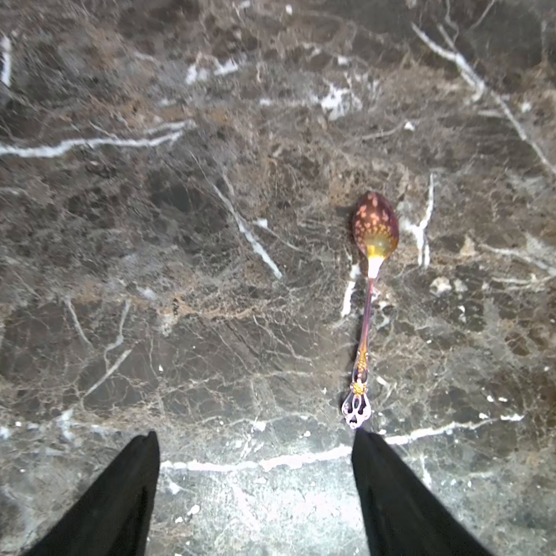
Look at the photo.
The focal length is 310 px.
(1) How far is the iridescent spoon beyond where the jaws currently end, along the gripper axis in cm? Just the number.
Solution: 15.4
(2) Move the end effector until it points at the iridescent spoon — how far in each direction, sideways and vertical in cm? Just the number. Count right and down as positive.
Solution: [+9.3, -0.9]
